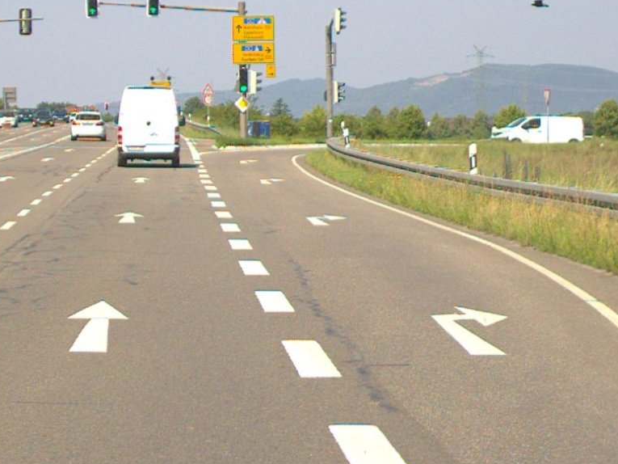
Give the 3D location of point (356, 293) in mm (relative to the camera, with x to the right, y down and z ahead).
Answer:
(434, 551, 25276)

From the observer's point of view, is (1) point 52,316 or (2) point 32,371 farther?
(1) point 52,316

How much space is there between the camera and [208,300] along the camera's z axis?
24.1 metres

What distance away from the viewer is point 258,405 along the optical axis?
1527 centimetres

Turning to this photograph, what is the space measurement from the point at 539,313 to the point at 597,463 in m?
10.1

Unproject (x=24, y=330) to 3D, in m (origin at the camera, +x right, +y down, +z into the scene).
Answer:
(-2.08, 0.71, 20.25)

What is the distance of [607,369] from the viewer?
17804 mm

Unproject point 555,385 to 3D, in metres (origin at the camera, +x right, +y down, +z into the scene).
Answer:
(1.48, 0.91, 16.61)

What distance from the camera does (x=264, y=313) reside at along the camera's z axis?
2248cm

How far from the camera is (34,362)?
58.5 ft

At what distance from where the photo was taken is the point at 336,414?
1483 centimetres

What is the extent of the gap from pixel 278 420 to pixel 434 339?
18.0ft

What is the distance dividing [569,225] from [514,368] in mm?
18492

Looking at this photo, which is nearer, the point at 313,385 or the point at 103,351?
the point at 313,385

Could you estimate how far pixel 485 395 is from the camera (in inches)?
627

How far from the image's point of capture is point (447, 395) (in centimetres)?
1591

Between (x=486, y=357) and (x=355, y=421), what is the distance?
407cm

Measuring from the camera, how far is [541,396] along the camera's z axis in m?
15.9

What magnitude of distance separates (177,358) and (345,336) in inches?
93.4

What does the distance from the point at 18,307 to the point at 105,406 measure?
790cm

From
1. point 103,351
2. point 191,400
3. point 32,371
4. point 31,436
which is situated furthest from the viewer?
point 103,351

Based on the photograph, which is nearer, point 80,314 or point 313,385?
point 313,385

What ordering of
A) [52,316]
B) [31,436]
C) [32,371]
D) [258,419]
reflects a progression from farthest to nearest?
[52,316] > [32,371] > [258,419] > [31,436]
